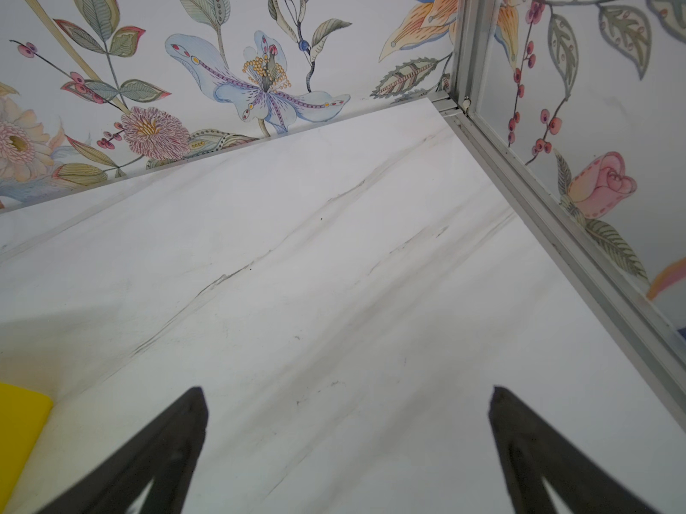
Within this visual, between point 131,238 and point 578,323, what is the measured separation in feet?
1.488

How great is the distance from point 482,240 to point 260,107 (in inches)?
14.30

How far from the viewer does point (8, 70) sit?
352mm

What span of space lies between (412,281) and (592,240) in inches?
8.22

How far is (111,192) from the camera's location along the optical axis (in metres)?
0.426

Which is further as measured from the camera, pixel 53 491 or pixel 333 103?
pixel 333 103

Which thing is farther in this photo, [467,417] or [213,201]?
[213,201]

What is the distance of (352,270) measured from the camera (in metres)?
0.268

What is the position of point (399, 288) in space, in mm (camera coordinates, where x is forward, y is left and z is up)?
(248, -49, -25)

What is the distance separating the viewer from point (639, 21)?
0.683 ft

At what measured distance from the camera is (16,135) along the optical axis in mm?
402

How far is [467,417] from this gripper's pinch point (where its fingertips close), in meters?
0.127

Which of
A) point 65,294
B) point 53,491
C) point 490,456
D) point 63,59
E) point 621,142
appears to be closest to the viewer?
point 490,456

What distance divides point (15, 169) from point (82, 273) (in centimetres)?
25.1

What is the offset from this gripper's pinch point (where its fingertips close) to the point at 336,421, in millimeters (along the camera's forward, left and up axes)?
(102, 7, -55)

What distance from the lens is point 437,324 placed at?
0.224 meters

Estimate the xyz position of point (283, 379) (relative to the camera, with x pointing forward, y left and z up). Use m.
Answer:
(0.220, 0.045, -0.086)

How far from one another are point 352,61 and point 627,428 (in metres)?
0.458

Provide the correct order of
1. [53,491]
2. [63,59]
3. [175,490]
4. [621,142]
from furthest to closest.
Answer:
[63,59]
[621,142]
[53,491]
[175,490]

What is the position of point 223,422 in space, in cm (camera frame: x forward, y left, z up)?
(21.1, 8.6, -11.1)

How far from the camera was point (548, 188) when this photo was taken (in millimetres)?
338

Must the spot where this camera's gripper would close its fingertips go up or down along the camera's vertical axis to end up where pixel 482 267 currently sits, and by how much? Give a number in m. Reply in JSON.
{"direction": "up", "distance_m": 0.041}

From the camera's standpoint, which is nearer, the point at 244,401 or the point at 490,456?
the point at 490,456

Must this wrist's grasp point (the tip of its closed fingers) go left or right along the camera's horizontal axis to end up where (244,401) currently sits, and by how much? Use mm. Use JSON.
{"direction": "left", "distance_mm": 75}

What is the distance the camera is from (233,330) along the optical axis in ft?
0.829

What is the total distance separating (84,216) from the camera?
0.399m

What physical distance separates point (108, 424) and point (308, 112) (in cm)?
42.0
